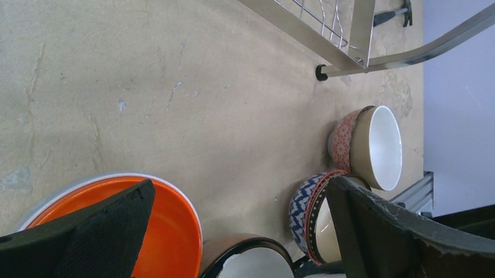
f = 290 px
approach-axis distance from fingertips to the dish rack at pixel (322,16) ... 0.319 meters
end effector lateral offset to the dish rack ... 0.096 meters to the right
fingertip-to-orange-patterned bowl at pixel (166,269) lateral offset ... 0.061 meters to the left
